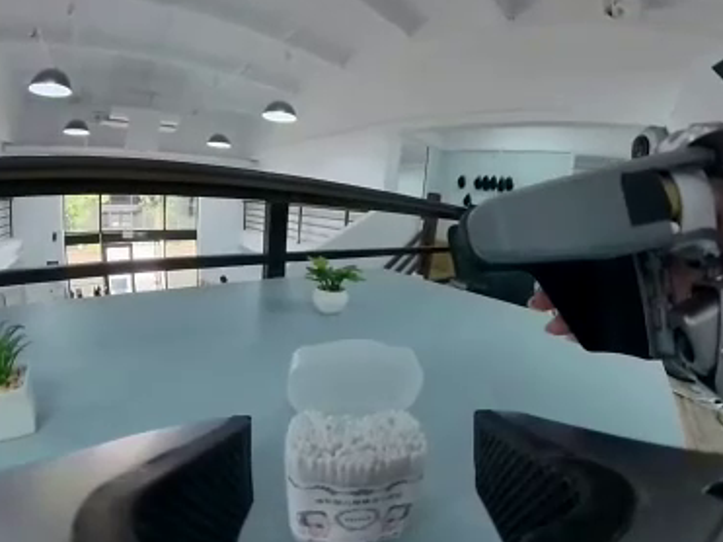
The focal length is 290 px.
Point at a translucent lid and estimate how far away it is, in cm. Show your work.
Location: (343, 375)
Edge pixels: (289, 377), (421, 377)
Apparent size = 421 - 289 = 132 px
Physical size ≈ 7.2 cm
Distance = focal length · physical size / apparent size = 290 · 7.2 / 132 = 15.8 cm
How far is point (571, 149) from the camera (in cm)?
397.3
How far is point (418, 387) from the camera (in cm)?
15.9
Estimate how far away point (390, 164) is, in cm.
450.9
